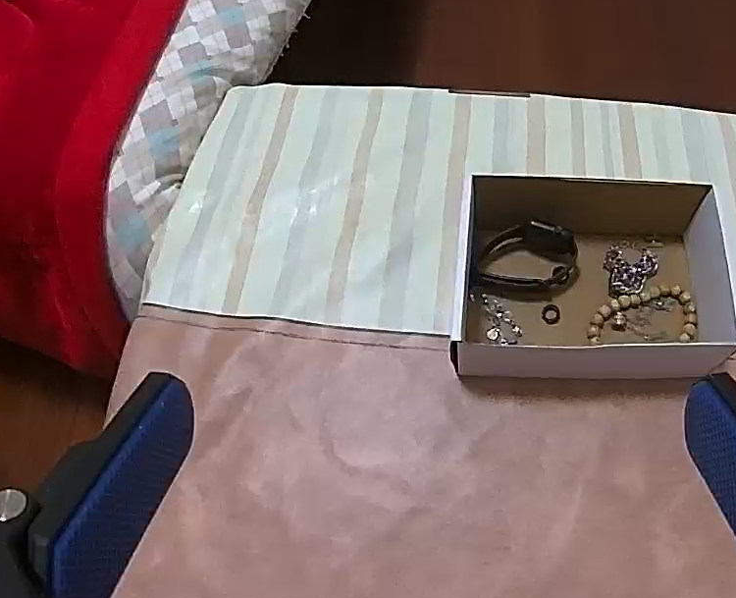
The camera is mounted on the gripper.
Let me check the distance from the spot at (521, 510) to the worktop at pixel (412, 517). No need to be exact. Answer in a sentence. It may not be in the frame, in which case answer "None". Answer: I get 7 centimetres.
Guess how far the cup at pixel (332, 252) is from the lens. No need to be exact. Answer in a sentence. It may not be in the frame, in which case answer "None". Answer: None
